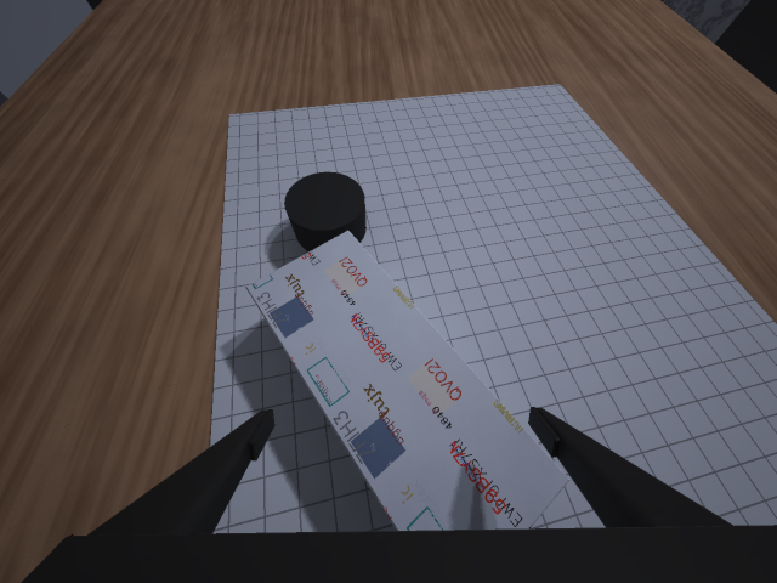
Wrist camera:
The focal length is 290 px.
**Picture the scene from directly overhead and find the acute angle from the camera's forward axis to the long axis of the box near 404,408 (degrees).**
about 41°

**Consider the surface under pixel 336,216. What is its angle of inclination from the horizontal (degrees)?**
about 0°

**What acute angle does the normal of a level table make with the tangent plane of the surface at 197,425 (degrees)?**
about 90°

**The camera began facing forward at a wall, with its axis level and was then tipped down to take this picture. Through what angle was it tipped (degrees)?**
about 62°

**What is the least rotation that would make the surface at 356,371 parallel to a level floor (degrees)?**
about 0°

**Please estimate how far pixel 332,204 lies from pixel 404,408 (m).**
about 0.14 m

